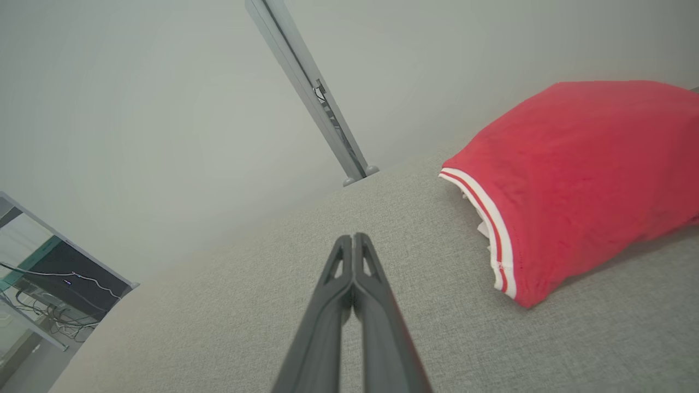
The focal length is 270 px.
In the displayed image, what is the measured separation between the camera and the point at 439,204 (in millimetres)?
309

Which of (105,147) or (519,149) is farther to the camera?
(105,147)

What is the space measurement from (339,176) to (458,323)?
2.022ft

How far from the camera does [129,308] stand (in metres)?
0.565

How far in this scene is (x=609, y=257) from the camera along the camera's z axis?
17.4cm

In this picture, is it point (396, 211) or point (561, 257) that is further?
point (396, 211)

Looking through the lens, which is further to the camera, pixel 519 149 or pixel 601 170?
pixel 519 149

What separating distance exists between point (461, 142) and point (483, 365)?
31.8cm

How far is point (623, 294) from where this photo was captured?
0.554ft

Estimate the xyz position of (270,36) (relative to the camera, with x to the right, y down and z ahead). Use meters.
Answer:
(-0.175, -0.401, 0.584)

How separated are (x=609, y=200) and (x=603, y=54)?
67.4 centimetres

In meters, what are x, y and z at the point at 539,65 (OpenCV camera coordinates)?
(0.435, -0.351, 0.600)

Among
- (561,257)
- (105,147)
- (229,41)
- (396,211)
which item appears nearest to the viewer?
(561,257)

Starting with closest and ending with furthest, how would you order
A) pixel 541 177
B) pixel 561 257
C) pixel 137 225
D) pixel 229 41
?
pixel 561 257 < pixel 541 177 < pixel 229 41 < pixel 137 225

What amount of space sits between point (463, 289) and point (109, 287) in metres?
1.777

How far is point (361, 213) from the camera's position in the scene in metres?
0.373

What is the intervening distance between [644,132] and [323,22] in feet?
1.954

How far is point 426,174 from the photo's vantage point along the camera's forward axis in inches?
14.80

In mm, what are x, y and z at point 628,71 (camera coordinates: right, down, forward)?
(653, -346, 595)

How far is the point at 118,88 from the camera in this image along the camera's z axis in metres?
0.638

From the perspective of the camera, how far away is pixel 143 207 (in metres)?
0.833

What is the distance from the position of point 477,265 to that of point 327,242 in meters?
0.188

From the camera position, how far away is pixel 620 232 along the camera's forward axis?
16.7cm
